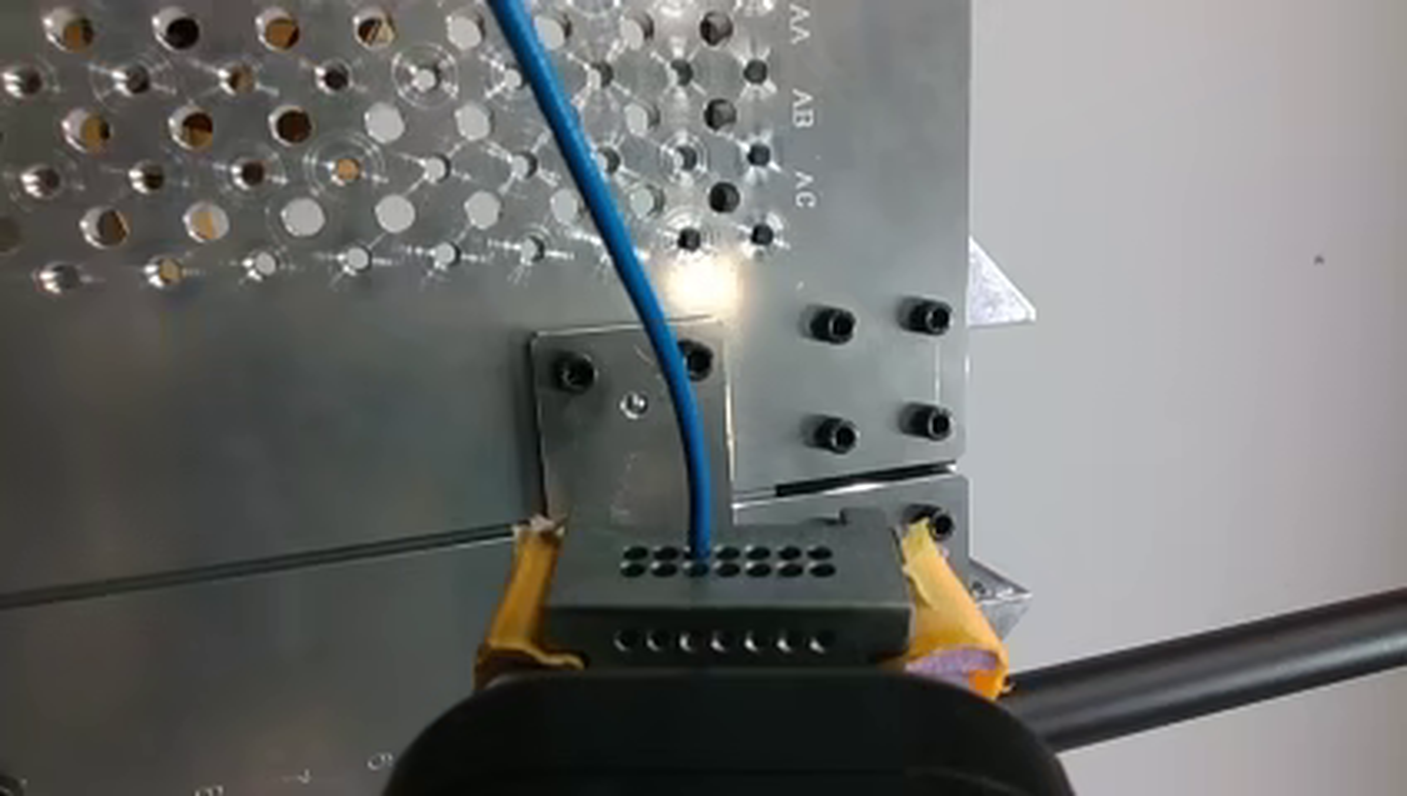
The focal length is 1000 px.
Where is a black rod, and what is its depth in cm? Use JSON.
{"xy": [1106, 698], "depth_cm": 36.4}
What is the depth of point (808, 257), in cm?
26.5
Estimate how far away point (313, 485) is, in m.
0.238
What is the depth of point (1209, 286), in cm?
34.1
